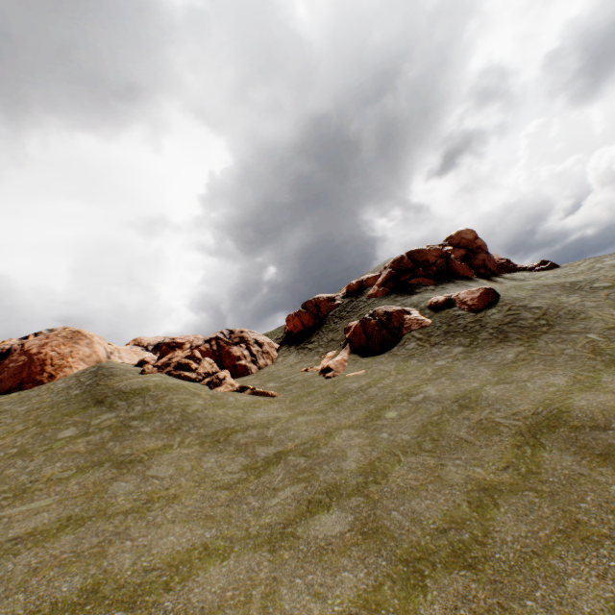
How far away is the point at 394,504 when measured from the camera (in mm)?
8648

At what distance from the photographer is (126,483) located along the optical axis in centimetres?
1078

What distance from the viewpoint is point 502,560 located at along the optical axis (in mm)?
6504

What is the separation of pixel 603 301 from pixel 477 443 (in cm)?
1596

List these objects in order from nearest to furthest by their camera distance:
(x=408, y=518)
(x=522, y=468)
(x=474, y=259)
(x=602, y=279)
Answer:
(x=408, y=518) < (x=522, y=468) < (x=602, y=279) < (x=474, y=259)

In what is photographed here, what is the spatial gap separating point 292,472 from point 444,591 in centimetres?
588

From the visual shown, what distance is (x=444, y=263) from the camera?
33938mm

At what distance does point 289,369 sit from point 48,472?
62.2 feet

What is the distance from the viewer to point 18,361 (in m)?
26.6

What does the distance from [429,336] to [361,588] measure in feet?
60.0

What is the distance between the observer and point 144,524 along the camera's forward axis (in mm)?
8758

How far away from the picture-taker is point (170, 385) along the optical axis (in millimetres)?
19484

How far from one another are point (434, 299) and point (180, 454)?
21937 millimetres

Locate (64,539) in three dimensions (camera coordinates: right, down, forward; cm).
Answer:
(-656, 627, 831)

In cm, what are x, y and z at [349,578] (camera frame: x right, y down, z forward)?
(92, 600, 680)

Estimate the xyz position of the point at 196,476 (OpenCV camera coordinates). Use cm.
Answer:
(-405, 615, 1121)

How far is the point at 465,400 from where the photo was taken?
13.2 meters

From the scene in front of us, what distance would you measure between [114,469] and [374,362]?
1654 centimetres

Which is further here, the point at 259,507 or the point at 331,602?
the point at 259,507

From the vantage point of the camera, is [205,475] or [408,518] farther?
[205,475]

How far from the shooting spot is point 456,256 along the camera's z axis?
40562 millimetres

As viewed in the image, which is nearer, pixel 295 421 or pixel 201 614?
pixel 201 614

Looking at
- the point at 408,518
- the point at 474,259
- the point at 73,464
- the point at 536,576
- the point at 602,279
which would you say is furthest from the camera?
the point at 474,259
